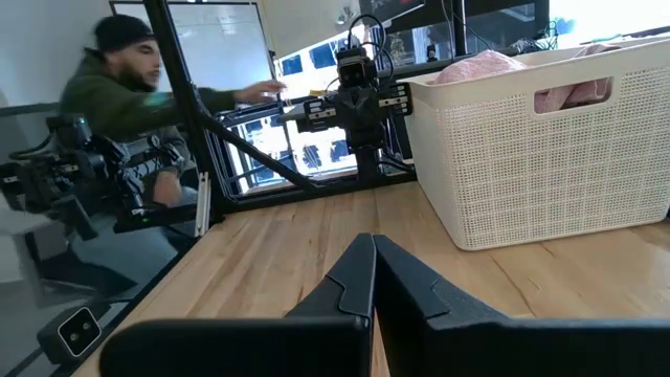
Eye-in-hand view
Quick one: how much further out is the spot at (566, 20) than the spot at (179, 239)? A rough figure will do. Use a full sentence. Relative to the spot at (179, 239), the spot at (566, 20) is further back by 229cm.
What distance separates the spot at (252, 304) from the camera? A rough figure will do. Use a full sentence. From the viewpoint of this photo, the spot at (252, 304) is 43cm away.
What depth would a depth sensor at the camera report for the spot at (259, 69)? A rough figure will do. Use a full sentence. The spot at (259, 69) is at a depth of 330cm.
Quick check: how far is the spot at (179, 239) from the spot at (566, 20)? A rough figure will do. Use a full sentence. From the spot at (179, 239) to the spot at (566, 20) it is 370cm.
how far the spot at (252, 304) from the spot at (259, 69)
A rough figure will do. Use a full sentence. The straight-line distance between the spot at (252, 304) and the spot at (259, 69) is 323cm.
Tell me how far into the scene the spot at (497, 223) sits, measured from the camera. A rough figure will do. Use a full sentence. The spot at (497, 223) lies at roughly 42cm from the camera.
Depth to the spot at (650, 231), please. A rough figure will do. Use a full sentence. The depth of the spot at (650, 231) is 41cm.
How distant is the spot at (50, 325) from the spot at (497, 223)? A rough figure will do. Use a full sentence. Going straight from the spot at (497, 223) to the spot at (50, 325) covers 54cm.
